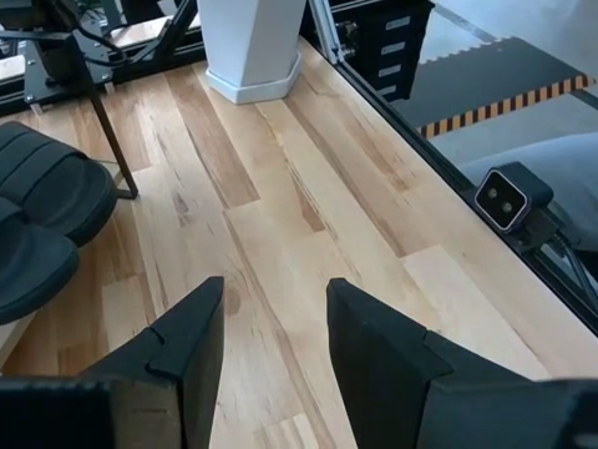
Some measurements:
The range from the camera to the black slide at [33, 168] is thirty-five centimetres.
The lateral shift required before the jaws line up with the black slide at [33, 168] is twenty centimetres left.
